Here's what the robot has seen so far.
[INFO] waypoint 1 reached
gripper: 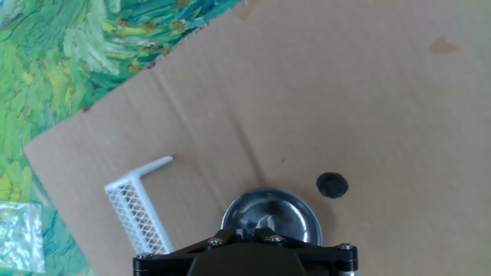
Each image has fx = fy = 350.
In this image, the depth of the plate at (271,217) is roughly 26.7 cm.
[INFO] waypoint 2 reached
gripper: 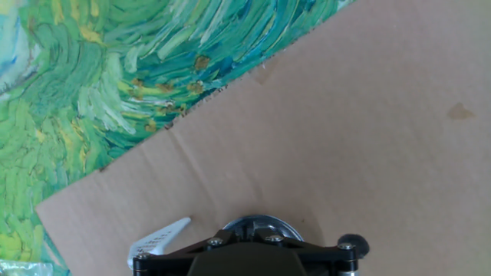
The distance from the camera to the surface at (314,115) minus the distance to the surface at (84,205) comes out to -4.3 cm.
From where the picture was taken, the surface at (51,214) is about 31.3 cm away.
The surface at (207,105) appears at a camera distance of 27.8 cm.
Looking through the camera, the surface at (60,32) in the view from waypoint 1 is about 30.5 cm away.
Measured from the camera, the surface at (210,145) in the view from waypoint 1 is 28.2 cm away.
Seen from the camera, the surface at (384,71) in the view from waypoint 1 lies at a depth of 24.7 cm.
